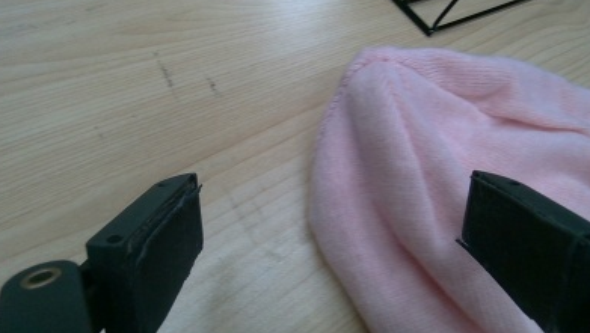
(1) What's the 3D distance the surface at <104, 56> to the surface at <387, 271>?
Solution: About 7.6 inches, straight-line.
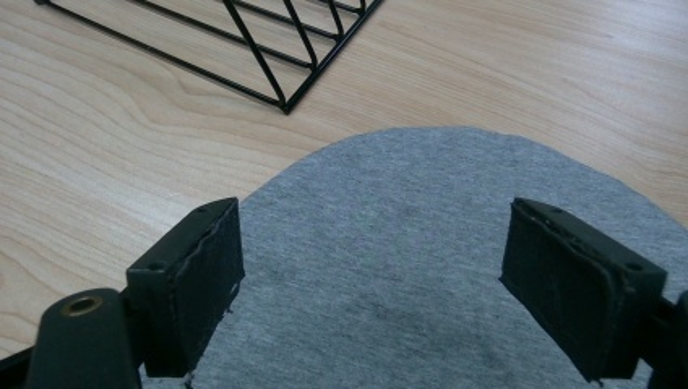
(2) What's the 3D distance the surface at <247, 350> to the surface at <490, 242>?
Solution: About 4.2 inches, straight-line.
